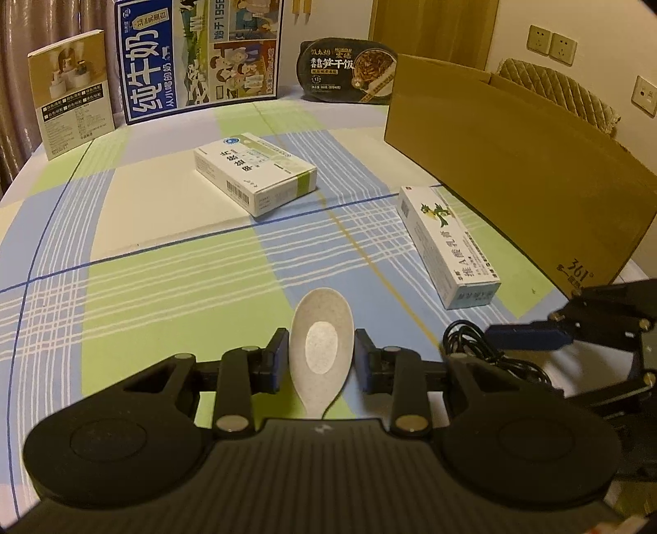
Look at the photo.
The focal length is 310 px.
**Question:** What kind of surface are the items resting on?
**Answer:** They are on a table covered with a plaid cloth in blue, green and cream.

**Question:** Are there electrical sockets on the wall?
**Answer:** Yes, on the right side.

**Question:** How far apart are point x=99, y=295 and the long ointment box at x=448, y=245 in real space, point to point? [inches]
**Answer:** 10.2 inches

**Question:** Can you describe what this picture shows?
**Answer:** A black gripper holds a pale speckled spoon over a plaid tablecloth, with small white boxes, a cardboard box, a blue carton and a black food tub around it.

